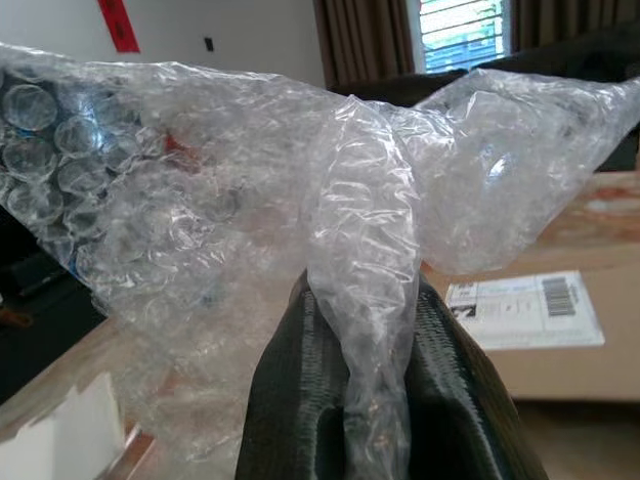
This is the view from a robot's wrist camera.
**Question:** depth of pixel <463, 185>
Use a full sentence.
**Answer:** From the viewpoint of this photo, pixel <463, 185> is 10.6 cm away.

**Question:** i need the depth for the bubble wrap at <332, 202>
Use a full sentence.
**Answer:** The distance between the lens and the bubble wrap at <332, 202> is 7.8 cm.

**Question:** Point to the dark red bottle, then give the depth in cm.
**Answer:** I can't spot any dark red bottle.

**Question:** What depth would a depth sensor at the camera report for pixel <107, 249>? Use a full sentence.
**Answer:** Relative to the camera, pixel <107, 249> sits at a depth of 12.1 cm.

